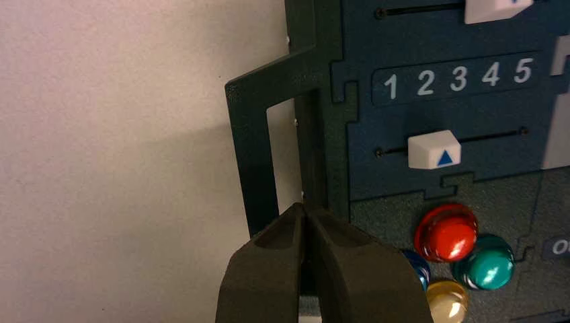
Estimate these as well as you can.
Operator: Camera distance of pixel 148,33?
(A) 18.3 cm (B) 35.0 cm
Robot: A
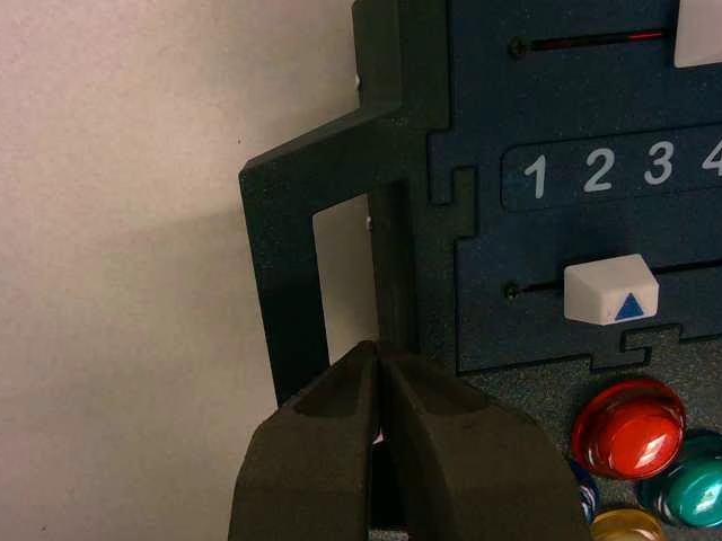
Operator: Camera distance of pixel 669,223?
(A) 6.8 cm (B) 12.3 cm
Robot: B
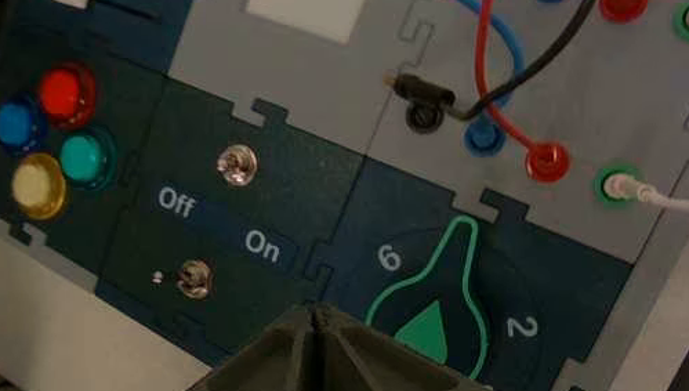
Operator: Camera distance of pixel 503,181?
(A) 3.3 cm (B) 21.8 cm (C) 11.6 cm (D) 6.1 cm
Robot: B
